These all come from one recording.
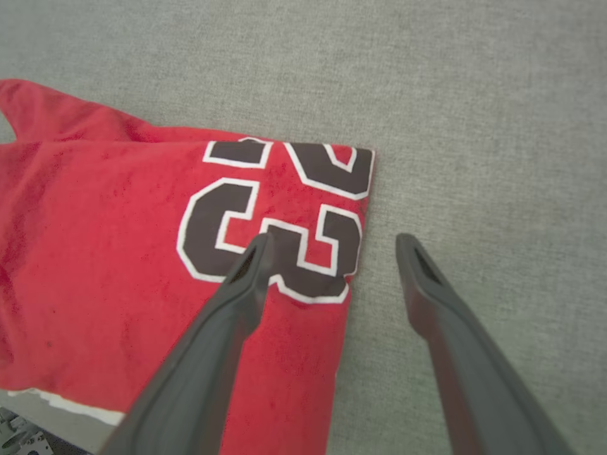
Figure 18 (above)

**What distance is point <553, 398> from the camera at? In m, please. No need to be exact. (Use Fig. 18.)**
0.12 meters.

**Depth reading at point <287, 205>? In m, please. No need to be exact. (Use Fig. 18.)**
0.13 meters.

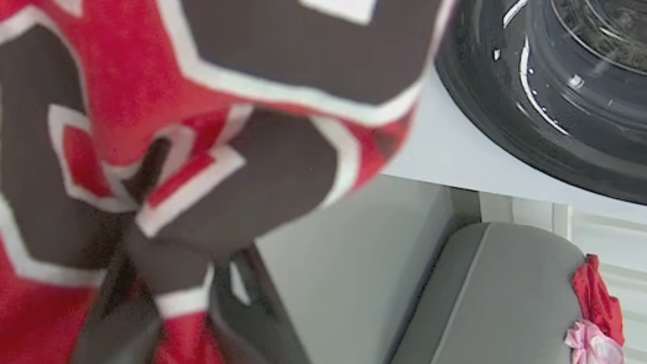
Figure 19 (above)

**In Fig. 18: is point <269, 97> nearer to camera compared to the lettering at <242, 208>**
No.

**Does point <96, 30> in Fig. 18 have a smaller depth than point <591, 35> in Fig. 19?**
Yes.

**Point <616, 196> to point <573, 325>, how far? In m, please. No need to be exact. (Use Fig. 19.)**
0.84 meters.

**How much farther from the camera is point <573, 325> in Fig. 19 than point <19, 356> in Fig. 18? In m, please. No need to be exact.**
1.34 meters.

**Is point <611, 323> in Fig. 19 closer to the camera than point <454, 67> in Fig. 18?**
No.

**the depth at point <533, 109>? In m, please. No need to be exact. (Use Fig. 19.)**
0.68 meters.

